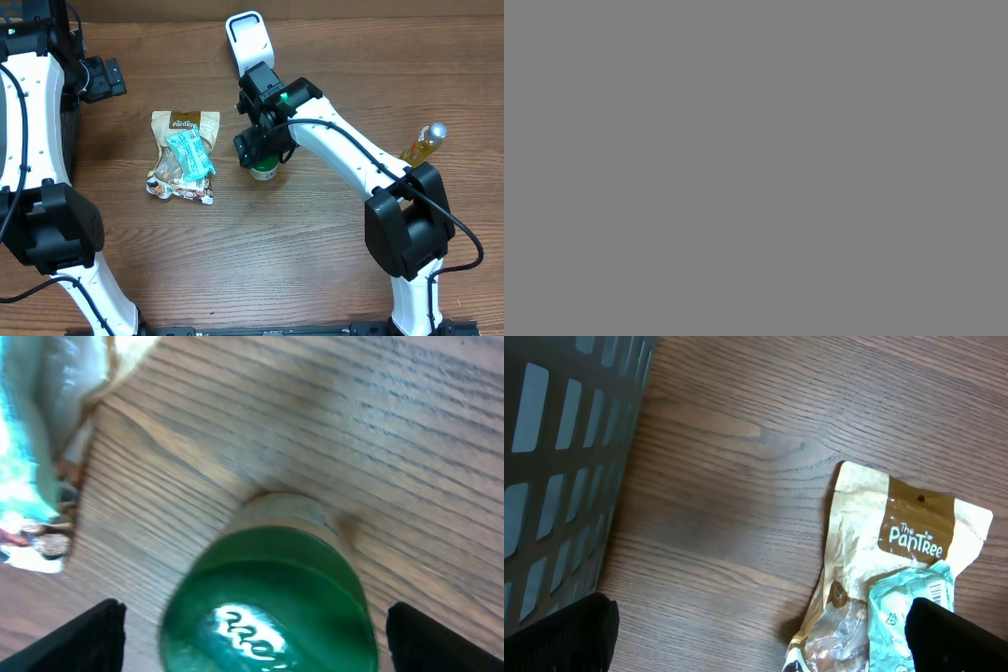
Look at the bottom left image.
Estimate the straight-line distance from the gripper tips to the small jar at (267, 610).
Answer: 1.7 cm.
